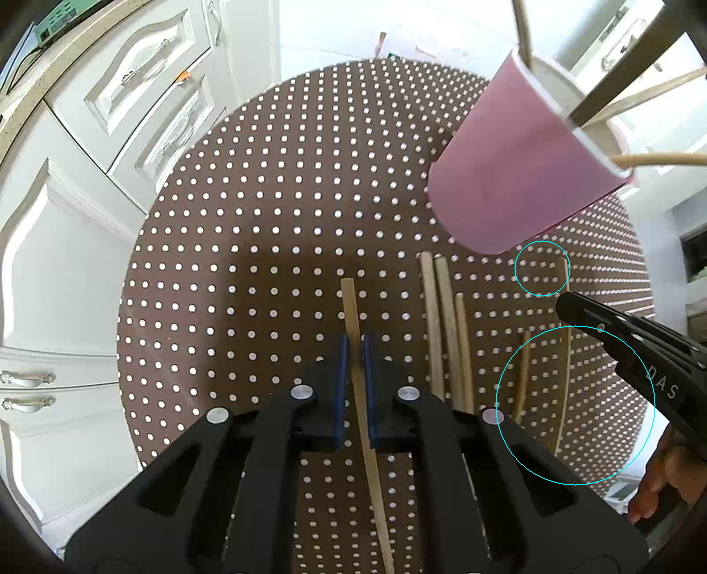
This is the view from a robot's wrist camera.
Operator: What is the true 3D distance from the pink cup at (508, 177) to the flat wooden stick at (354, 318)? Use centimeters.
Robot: 9.8cm
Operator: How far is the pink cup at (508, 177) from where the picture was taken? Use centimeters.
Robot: 10.2cm
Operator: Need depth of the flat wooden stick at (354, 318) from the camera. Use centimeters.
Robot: 13.1cm
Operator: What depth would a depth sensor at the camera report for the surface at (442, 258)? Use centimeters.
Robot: 15.1cm
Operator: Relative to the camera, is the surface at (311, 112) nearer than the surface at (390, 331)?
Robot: Nope
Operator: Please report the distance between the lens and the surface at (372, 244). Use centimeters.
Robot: 15.3cm
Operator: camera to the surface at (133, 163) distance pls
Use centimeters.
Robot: 36.4cm
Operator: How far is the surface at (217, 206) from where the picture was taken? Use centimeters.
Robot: 14.5cm
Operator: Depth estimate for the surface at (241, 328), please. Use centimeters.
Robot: 13.0cm
